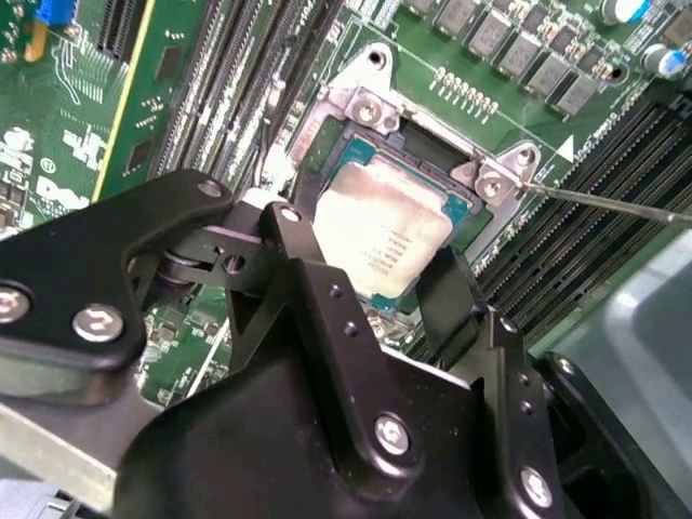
pixel (318,466) observed depth (centimeters) = 6.2
pixel (596,32) range from camera (centimeters) = 11.8
viewer distance to pixel (415,181) (centimeters) = 13.9
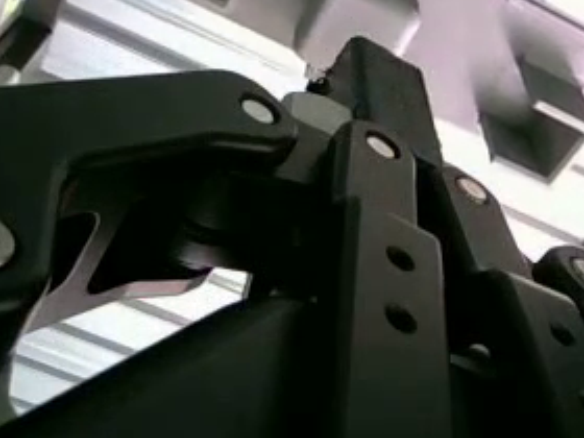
pixel (103,1) observed depth (centimeters) = 38.1
pixel (46,71) range from camera (centimeters) = 40.7
viewer distance to pixel (293,144) (centimeters) = 11.9
